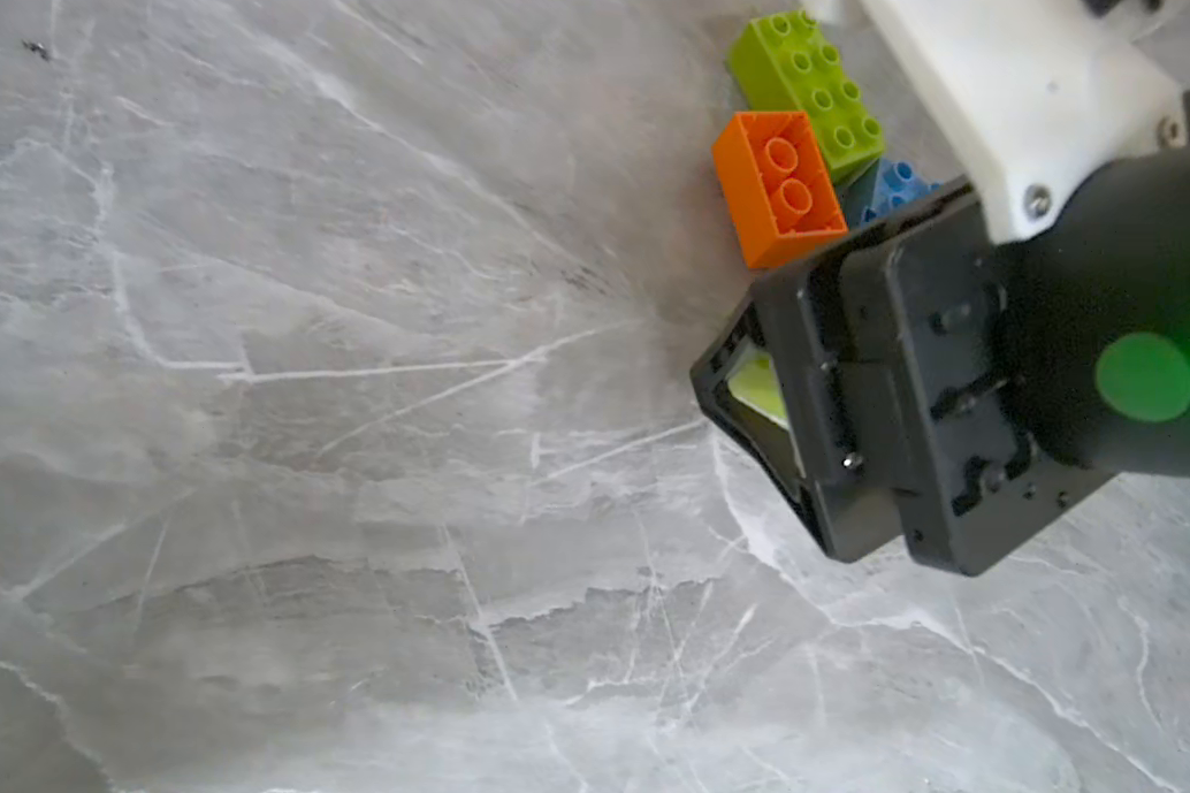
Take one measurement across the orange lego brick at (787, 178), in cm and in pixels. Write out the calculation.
Actual size ≈ 3.9 cm
Opposite edges: (726, 200), (825, 166)
Size in the image = √((825 − 726)² + (200 − 166)²) = 105 px
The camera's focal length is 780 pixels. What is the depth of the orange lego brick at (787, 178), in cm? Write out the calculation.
Distance from the camera = focal length × actual size ÷ size in the image = 780 × 3.9 ÷ 105 = 29.0 cm
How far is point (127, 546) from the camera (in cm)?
19.8
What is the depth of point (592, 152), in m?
0.281
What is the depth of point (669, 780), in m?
0.230
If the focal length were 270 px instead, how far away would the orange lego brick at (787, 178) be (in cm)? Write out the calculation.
Distance from the camera = focal length × actual size ÷ size in the image = 270 × 3.9 ÷ 105 = 10.0 cm
